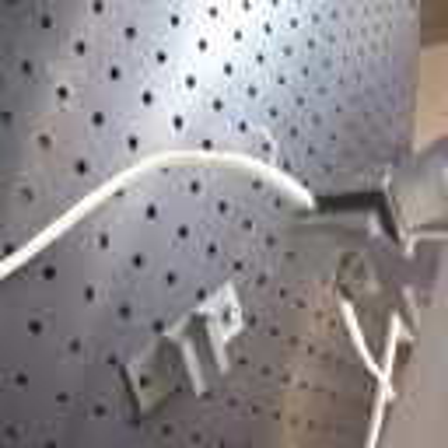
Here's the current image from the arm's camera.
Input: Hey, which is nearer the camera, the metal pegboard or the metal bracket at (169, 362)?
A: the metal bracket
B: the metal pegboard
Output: A: the metal bracket
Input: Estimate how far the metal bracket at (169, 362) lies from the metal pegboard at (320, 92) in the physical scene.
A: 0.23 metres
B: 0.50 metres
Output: A: 0.23 metres
